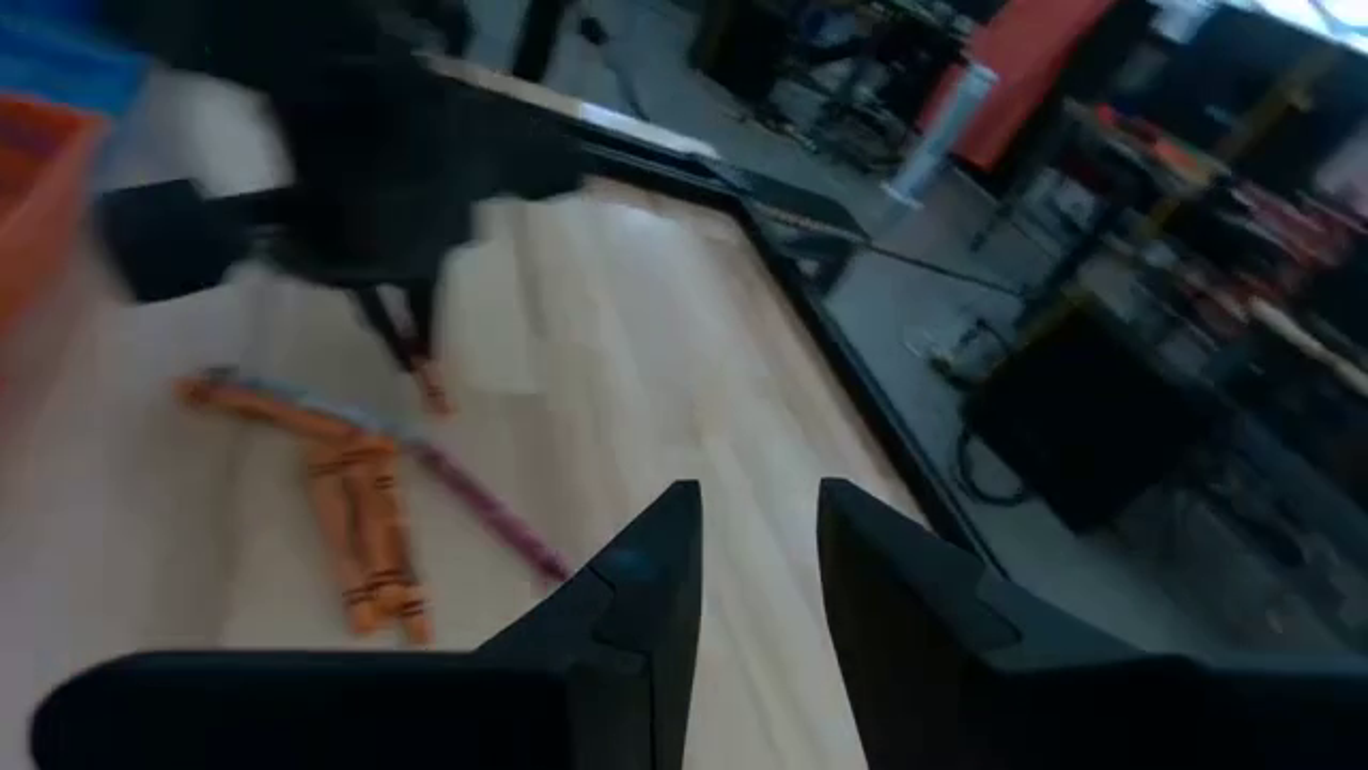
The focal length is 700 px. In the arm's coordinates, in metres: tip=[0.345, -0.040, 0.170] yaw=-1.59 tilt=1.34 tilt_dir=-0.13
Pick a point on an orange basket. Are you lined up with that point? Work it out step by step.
Orange basket: at (50, 135)
Going straight down, the gripper lands: below the picture
Gap right in the picture ≈ -0.259 m
Gap up in the picture ≈ 0.229 m
Picture right, in the arm's axes = (cos(yaw), sin(yaw)) = (cos(-1.59), sin(-1.59)) = (-0.019, -1.000)
Picture up, in the arm's axes = (-sin(yaw), cos(yaw)) = (1.000, -0.019)
Move = gap right × picture right + gap up × picture up = -0.259 × (-0.019, -1.000) + 0.229 × (1.000, -0.019) = (0.234, 0.255) m
Target = tip + move = (0.345, -0.040) + (0.234, 0.255) = (0.579, 0.215) m
Length of the move = √(0.234² + 0.255²) = 0.346 m
Lined up (within 0.02 m)? 0.346 ≥ 0.02, so no
